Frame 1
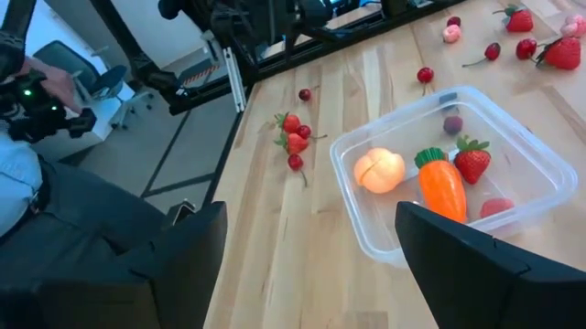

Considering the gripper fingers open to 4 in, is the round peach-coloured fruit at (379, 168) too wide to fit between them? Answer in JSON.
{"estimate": false}

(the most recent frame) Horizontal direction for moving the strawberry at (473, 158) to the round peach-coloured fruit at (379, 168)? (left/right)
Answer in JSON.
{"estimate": "left"}

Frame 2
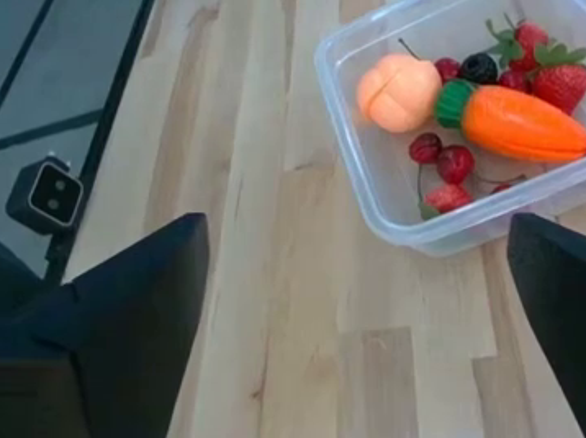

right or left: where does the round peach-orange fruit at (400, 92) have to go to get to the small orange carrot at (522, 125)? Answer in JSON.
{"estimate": "right"}

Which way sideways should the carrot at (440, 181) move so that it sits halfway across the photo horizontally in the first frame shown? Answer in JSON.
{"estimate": "left"}

